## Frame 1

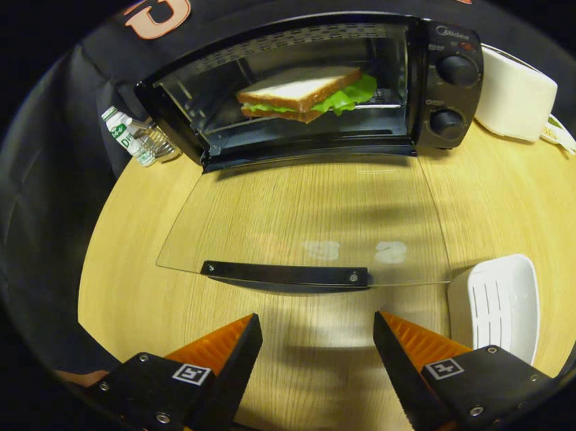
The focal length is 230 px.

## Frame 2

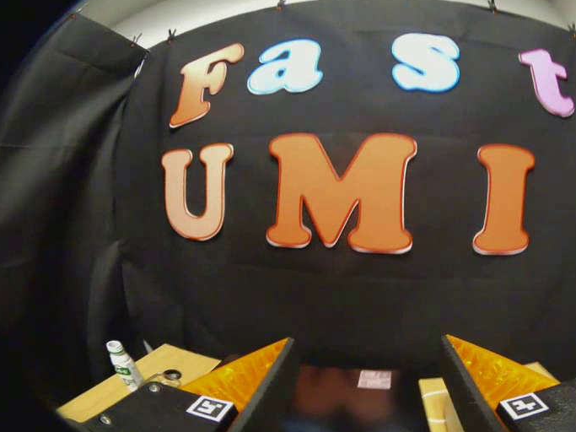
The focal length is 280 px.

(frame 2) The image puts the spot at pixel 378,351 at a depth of 0.582 m.
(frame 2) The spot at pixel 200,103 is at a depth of 0.817 m.
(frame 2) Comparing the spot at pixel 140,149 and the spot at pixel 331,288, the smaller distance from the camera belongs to the spot at pixel 331,288.
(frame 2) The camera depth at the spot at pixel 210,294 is 0.771 m.
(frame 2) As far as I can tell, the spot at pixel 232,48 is 0.796 m from the camera.
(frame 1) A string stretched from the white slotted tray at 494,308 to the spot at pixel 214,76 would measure 0.414 m.
